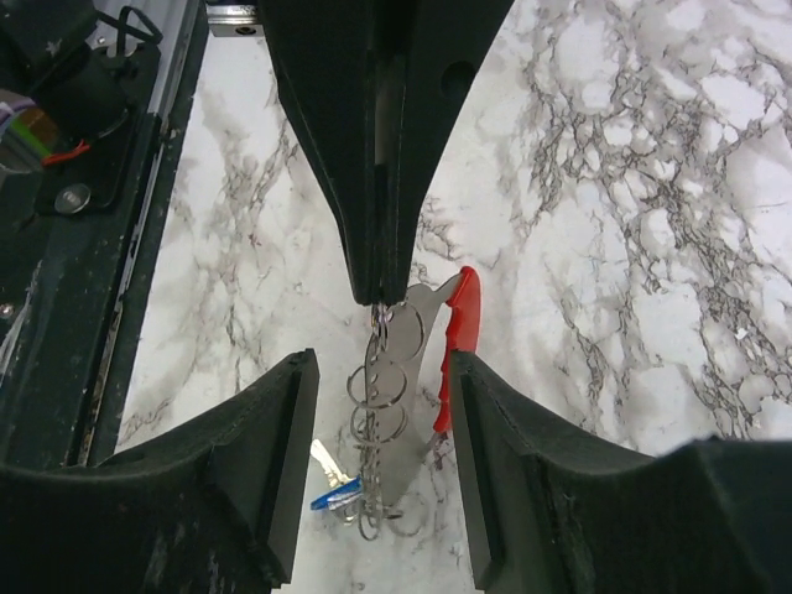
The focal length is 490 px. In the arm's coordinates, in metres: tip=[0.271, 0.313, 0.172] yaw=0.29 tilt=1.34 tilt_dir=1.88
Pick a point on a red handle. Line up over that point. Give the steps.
Red handle: at (460, 314)
Where the gripper would land: (392, 399)
Error right in the image ≈ 0.030 m
Error up in the image ≈ 0.046 m
Image right, in the arm's axes = (cos(yaw), sin(yaw)) = (cos(0.29), sin(0.29)) = (0.958, 0.286)
Image up, in the arm's axes = (-sin(yaw), cos(yaw)) = (-0.286, 0.958)
Move = error right × image right + error up × image up = 0.030 × (0.958, 0.286) + 0.046 × (-0.286, 0.958) = (0.016, 0.053) m
Goal = tip + move = (0.271, 0.313) + (0.016, 0.053) = (0.287, 0.366) m
Distance to move = √(0.016² + 0.053²) = 0.055 m
Lined up already (within 0.02 m)? 0.055 ≥ 0.02, so no
